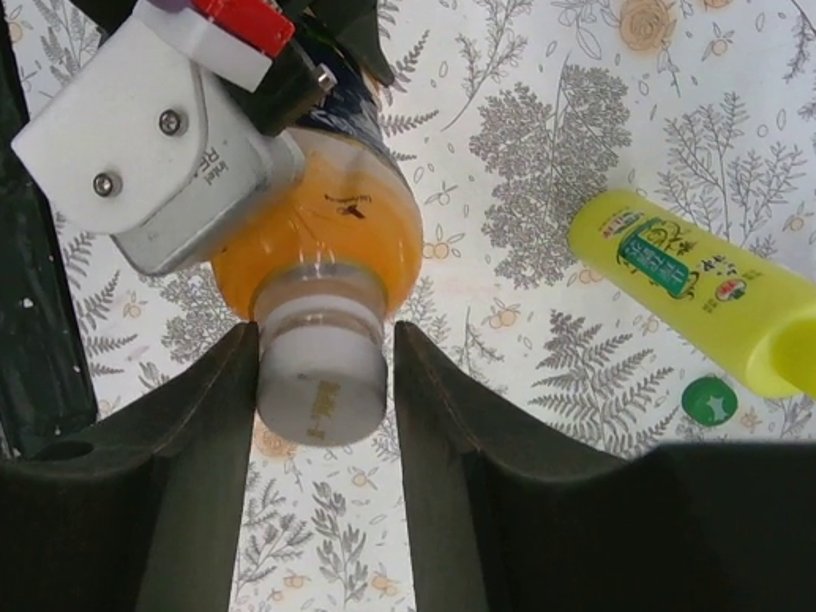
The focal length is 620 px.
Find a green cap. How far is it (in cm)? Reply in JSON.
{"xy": [707, 398], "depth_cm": 38.5}
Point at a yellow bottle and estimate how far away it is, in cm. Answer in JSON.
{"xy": [753, 316], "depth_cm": 21.3}
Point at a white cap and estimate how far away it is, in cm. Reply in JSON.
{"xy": [322, 379], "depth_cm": 13.1}
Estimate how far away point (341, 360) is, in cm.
13.1
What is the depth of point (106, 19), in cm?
18.6
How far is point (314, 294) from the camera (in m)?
0.14
